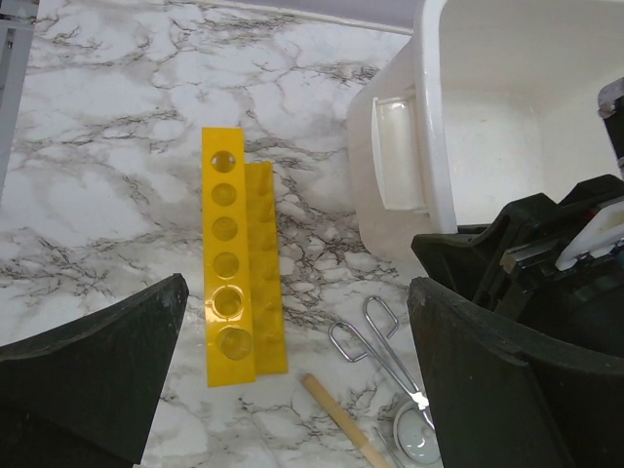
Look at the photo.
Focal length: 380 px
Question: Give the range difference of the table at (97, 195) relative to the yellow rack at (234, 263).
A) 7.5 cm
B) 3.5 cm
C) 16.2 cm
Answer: A

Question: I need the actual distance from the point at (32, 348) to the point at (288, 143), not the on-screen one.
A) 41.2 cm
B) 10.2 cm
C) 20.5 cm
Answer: A

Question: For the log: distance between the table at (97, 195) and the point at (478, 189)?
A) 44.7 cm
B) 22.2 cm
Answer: A

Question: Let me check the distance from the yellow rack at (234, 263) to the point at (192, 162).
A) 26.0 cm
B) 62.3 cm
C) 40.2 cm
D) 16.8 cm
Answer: D

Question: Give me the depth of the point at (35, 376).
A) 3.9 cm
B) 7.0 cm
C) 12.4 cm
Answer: B

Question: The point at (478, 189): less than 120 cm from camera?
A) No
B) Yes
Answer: B

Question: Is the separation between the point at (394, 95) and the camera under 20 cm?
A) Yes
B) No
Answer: B

